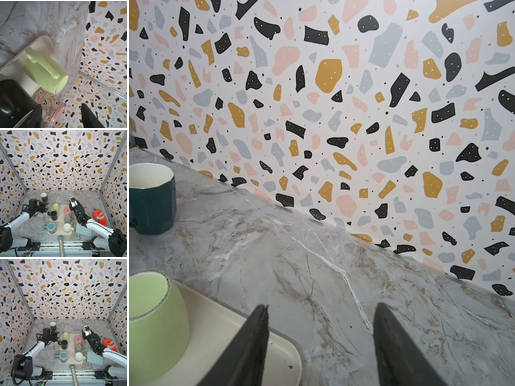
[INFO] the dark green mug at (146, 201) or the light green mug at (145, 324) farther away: the dark green mug
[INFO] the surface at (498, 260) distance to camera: 52.2 centimetres
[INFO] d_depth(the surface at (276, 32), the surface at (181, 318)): 18.3 centimetres
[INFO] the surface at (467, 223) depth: 50.8 centimetres
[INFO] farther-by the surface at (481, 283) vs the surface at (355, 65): 11.7 centimetres
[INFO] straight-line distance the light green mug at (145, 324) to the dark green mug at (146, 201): 22.0 centimetres
